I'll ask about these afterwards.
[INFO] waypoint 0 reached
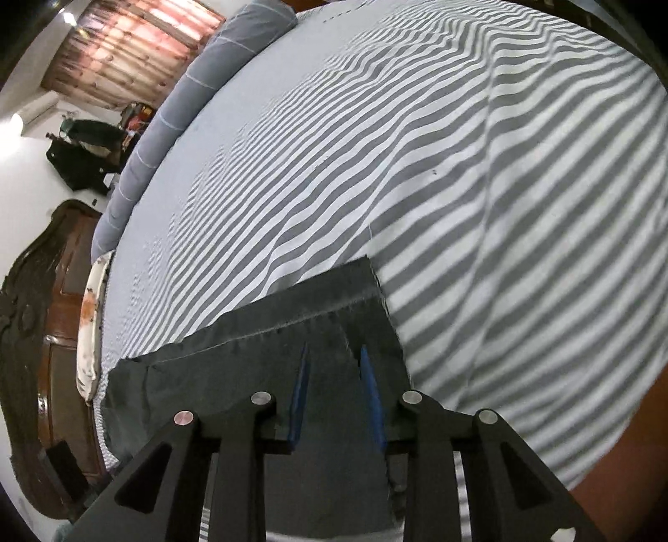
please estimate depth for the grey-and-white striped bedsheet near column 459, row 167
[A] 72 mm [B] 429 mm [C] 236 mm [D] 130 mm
D
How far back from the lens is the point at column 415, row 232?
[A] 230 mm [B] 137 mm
B
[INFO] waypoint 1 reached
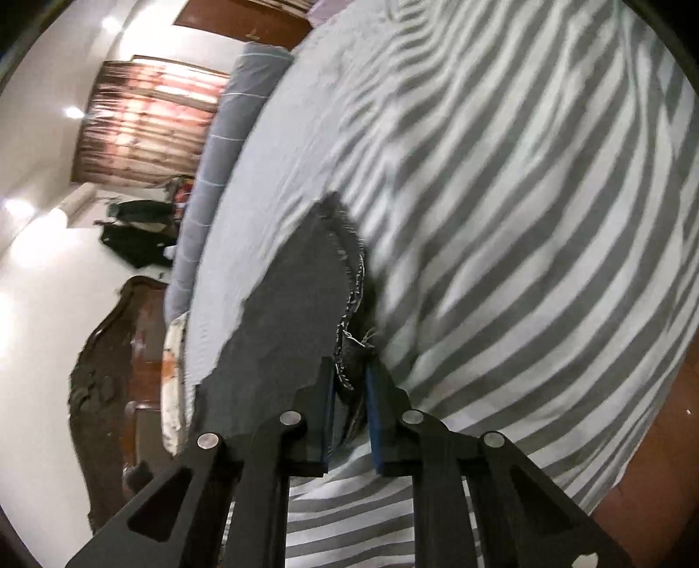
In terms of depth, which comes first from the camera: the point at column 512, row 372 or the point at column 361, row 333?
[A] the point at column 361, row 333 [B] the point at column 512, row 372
B
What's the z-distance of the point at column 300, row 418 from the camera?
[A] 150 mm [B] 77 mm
B
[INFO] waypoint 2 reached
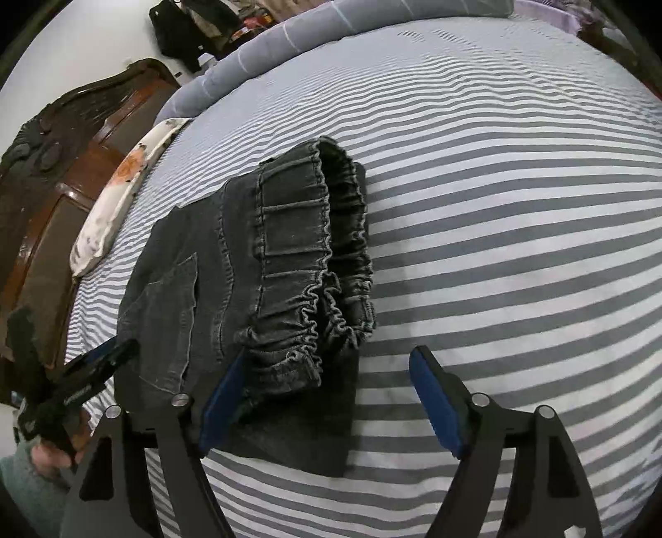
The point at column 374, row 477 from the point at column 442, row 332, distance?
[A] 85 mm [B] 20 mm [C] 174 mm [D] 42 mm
A
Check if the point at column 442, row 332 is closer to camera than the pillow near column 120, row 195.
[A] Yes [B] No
A
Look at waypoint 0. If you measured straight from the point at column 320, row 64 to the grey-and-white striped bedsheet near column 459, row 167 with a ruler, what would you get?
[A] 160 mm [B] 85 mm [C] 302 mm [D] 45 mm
C
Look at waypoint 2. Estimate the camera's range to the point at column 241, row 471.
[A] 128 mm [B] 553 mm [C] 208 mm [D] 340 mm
A
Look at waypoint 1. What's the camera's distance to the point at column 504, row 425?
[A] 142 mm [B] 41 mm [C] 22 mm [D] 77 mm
D
